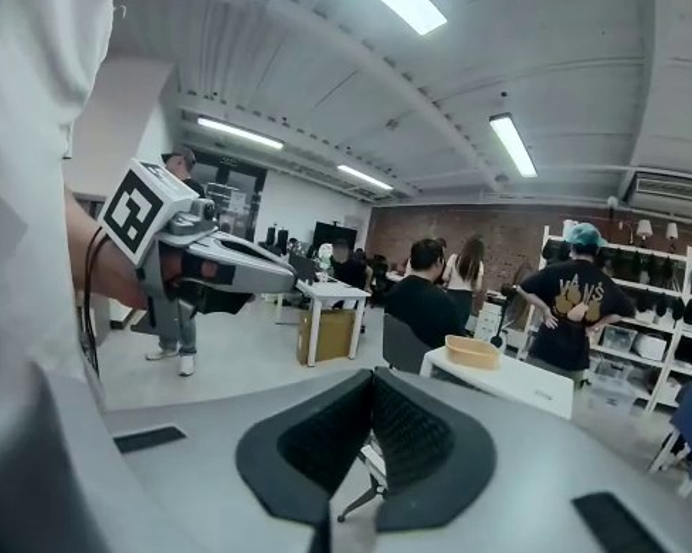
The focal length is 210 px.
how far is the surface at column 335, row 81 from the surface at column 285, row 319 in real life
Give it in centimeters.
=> 315.6 centimeters
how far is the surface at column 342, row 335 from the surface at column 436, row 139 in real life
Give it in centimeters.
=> 290.8 centimeters
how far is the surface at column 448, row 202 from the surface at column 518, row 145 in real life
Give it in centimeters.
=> 268.1 centimeters
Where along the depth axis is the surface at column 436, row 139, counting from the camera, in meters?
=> 2.536 meters
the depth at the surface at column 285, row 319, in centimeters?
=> 321.8 centimeters
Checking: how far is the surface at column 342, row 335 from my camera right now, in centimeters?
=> 234.3 centimeters
